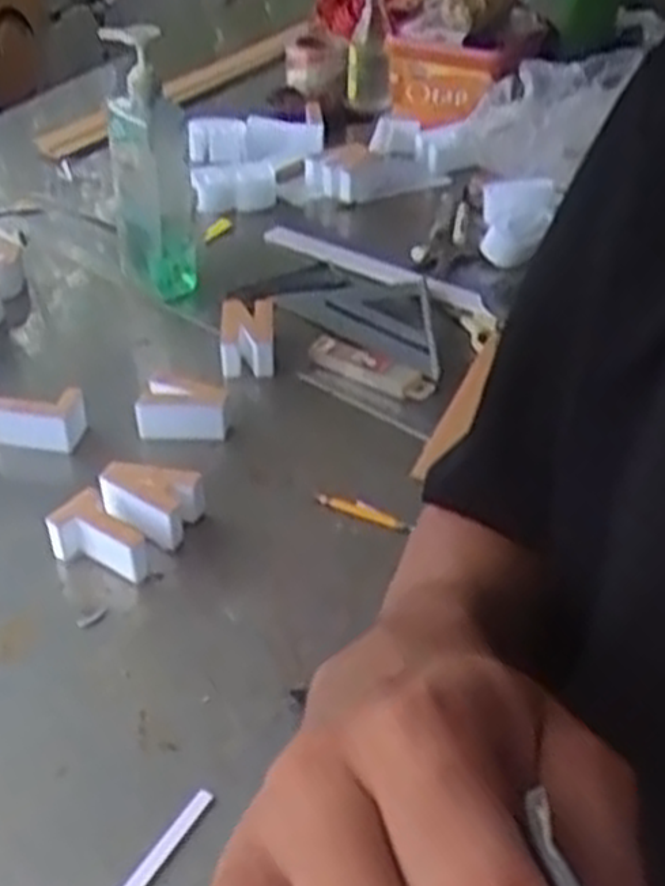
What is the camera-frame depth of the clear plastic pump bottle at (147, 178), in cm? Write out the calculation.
Edge pixels: (140, 22), (167, 302)
Actual size across the view ≈ 29.8 cm
Size in pixels = √((167 - 140)² + (302 - 22)²) = 281 px
Focal length ≈ 1080 px
Distance from the camera = focal length · actual size / size in pixels = 1080 · 29.8 / 281 = 114.5 cm
